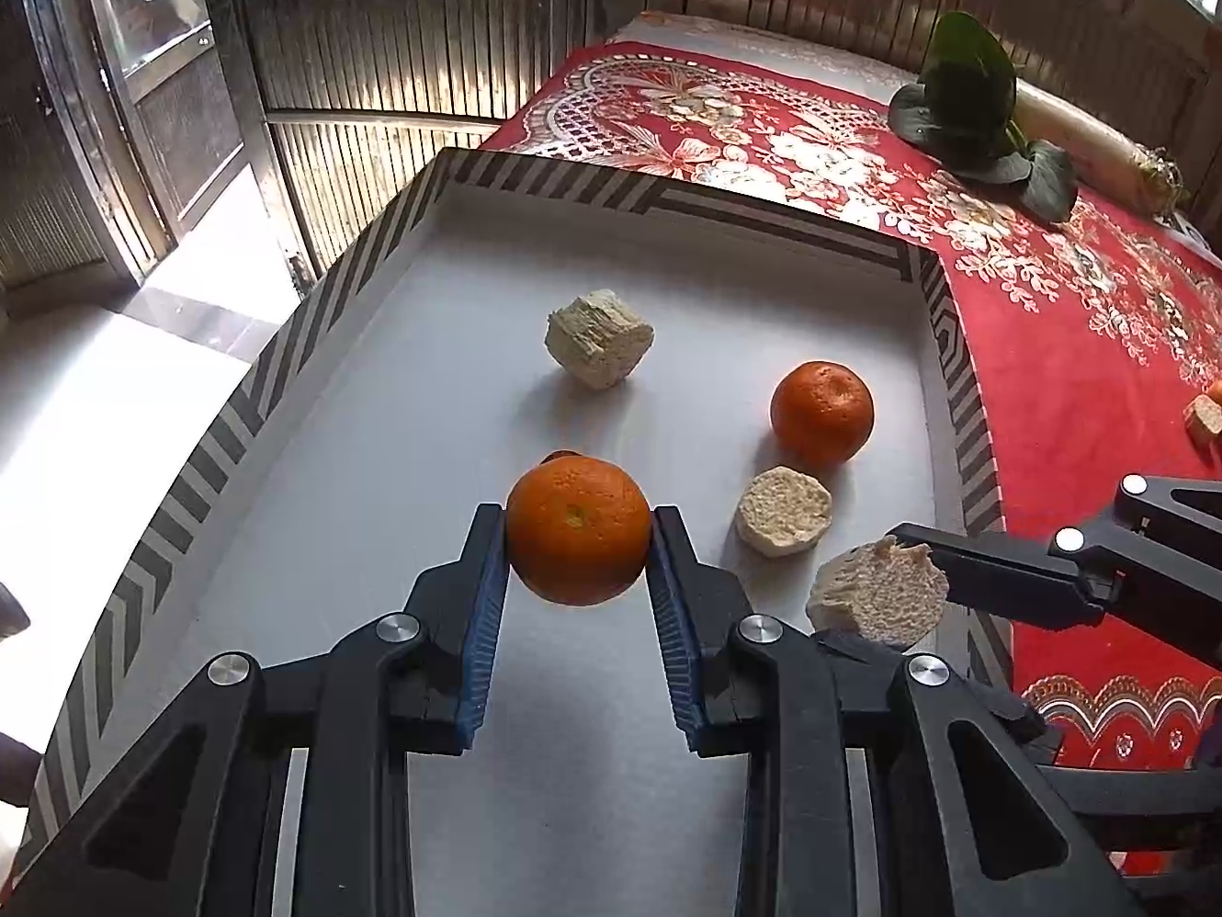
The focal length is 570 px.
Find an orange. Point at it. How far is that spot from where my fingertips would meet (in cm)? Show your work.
Where the fingertips would meet: at (574, 537), depth: about 13.1 cm
Orange: at (579, 521), depth: about 10.6 cm
Ahead = object depth - fingertip depth = 10.6 - 13.1 = -2.5 cm
Right of the fingertips: about 0.1 cm
Down from the fingertips: about -1.0 cm
Straight-line distance = sqrt(ahead^2 + right^2 + down^2) = sqrt((-2.5)^2 + 0.1^2 + (-1.0)^2) = 2.7 cm
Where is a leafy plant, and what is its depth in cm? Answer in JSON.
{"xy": [956, 115], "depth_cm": 31.7}
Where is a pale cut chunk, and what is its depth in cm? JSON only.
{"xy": [783, 513], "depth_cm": 14.9}
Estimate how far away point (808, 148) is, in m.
0.319
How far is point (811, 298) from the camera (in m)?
0.222
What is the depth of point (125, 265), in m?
1.332
